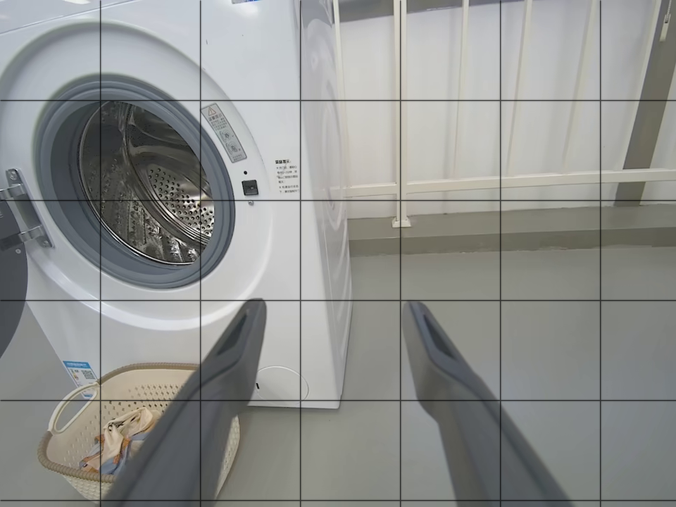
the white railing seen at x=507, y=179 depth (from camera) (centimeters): 123.5
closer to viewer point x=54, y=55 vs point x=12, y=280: point x=54, y=55
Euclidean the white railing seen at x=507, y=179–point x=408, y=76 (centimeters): 48.8
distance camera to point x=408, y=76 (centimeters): 116.2
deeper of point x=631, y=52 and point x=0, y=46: point x=631, y=52
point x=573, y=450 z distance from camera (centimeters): 56.6
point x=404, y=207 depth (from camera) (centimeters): 129.3
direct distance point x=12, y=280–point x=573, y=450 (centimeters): 93.1
